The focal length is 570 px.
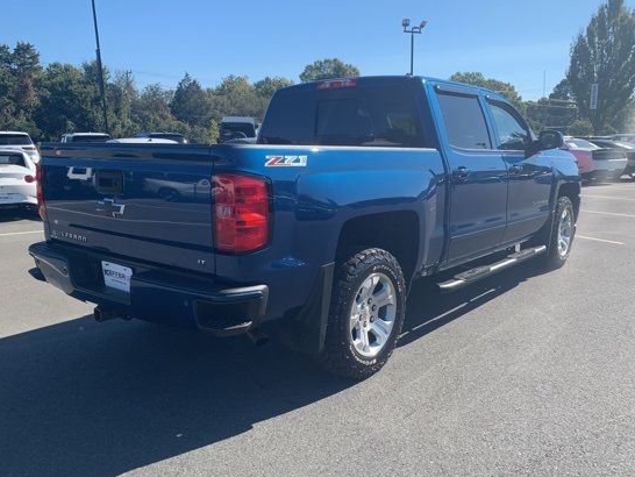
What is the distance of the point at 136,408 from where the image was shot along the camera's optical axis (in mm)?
3437

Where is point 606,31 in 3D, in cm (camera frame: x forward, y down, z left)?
(4238, -1532, -2145)

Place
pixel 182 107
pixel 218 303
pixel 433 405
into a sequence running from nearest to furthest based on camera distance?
pixel 218 303 → pixel 433 405 → pixel 182 107

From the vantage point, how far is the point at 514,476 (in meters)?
2.77

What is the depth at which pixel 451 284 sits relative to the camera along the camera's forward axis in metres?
4.56

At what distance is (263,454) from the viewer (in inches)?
117

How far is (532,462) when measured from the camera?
2.90 meters

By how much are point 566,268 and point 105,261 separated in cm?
577

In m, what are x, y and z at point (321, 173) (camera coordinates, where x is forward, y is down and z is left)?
(3.31, -0.38, -0.02)

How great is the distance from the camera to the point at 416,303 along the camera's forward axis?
562cm

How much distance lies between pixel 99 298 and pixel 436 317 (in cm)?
295

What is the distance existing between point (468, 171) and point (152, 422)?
3047 mm

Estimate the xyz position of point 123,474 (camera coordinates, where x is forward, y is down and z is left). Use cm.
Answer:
(277, 116, 95)

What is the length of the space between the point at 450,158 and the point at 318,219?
1641 millimetres

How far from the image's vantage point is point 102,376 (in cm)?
389

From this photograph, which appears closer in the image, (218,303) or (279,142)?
(218,303)

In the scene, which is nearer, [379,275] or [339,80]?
[379,275]

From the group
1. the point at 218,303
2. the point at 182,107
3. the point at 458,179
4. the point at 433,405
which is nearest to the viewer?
the point at 218,303

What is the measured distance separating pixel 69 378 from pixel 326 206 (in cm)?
215

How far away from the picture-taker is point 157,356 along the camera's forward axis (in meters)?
4.24

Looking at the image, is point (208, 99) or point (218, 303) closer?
point (218, 303)

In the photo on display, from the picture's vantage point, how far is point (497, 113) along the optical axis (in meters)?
5.59

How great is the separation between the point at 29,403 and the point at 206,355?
4.06ft
